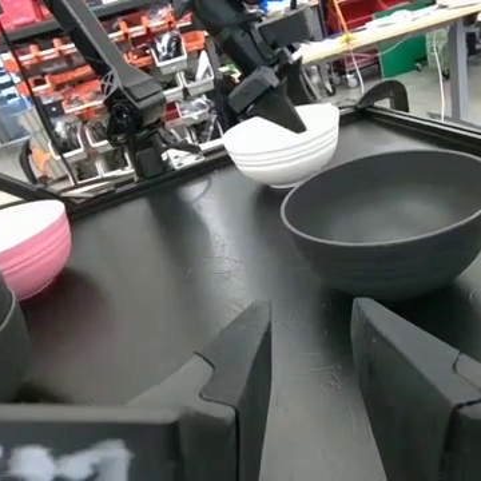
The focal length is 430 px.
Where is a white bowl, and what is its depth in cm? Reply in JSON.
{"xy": [257, 135], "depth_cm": 57.4}
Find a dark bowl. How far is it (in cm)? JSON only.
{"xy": [388, 219], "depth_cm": 36.5}
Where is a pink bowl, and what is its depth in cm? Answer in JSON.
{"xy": [4, 229], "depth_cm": 49.9}
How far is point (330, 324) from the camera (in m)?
0.322
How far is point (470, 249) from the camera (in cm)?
26.6
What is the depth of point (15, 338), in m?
0.286
